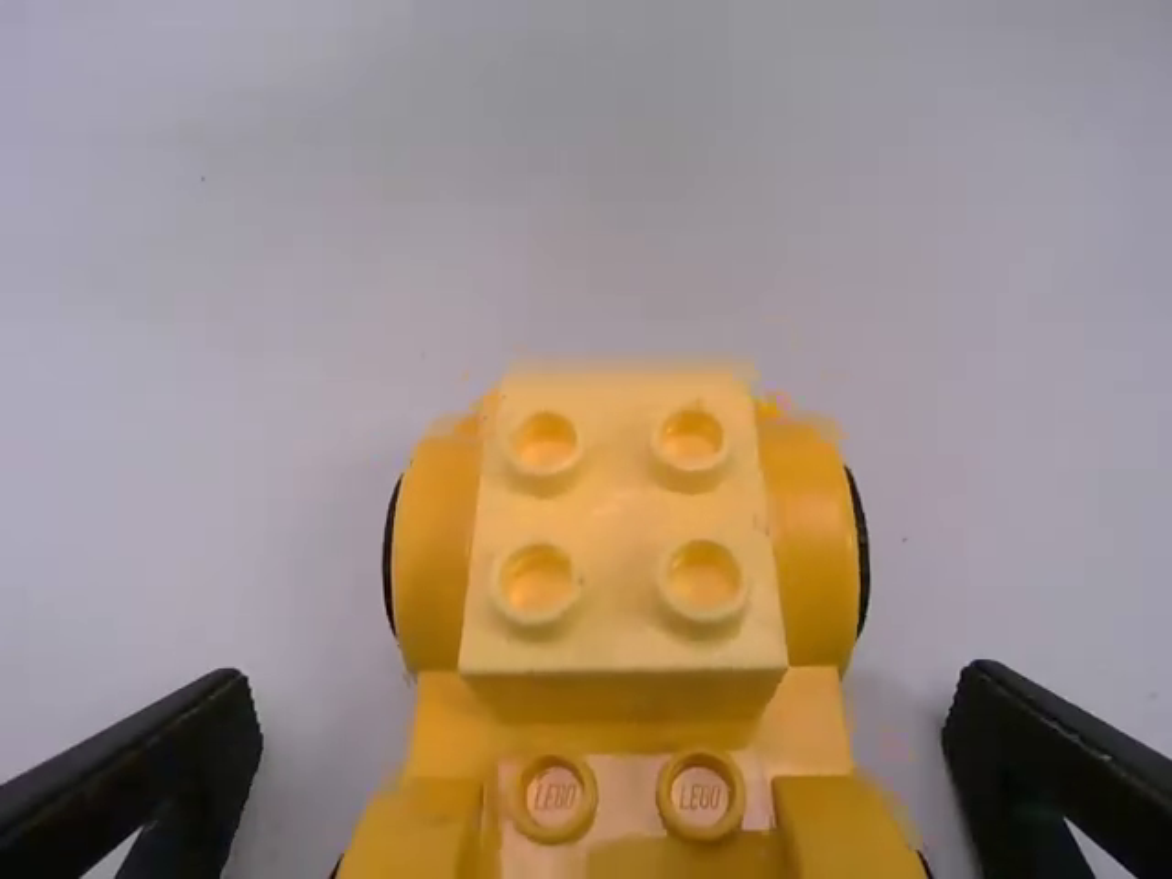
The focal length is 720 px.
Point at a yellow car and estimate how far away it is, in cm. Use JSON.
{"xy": [625, 713], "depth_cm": 7.7}
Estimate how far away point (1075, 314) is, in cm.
14.1
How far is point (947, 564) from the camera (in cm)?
11.3
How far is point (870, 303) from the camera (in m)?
0.145
